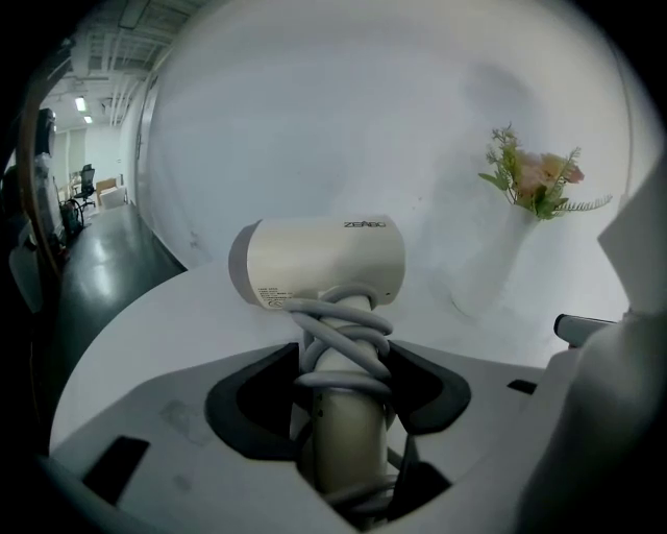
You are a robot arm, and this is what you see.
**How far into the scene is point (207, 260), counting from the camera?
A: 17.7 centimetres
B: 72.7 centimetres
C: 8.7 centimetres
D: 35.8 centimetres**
B

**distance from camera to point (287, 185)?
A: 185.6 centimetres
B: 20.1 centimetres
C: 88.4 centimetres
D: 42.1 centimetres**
D

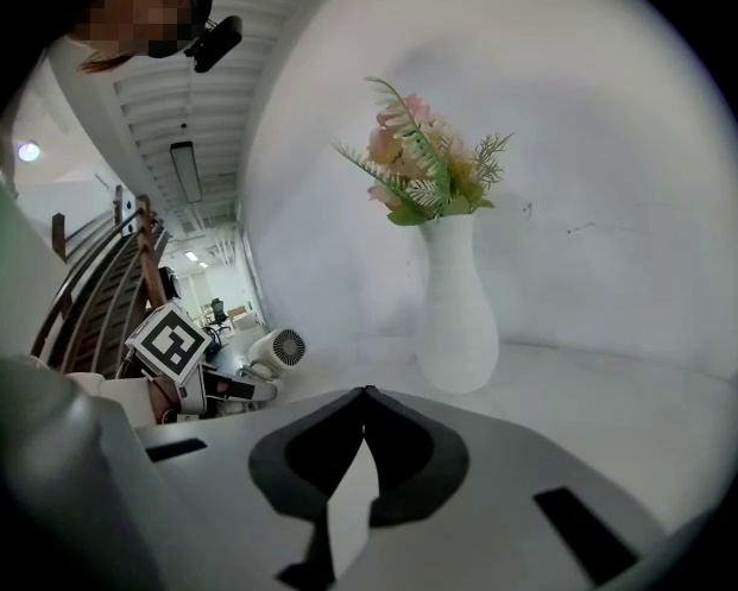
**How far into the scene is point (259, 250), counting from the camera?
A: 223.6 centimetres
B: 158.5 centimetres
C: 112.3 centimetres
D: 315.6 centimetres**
B

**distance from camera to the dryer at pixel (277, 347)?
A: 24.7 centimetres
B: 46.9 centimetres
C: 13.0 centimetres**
A

